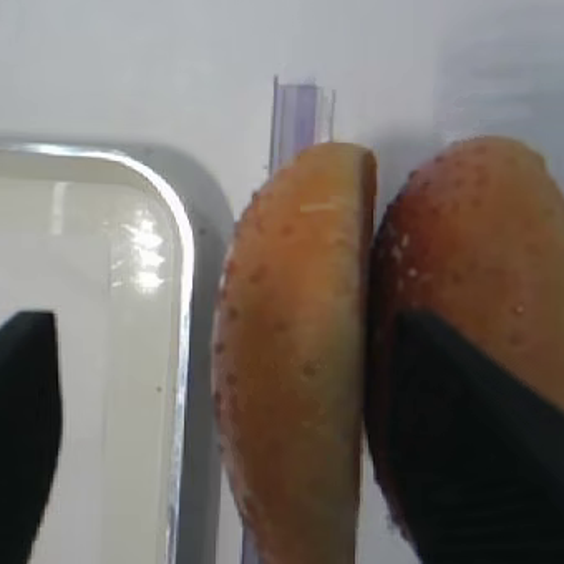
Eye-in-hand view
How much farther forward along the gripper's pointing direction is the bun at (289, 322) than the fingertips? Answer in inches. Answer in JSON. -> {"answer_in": 0.5}
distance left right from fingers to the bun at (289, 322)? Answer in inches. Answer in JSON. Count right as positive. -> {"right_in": 0.4}
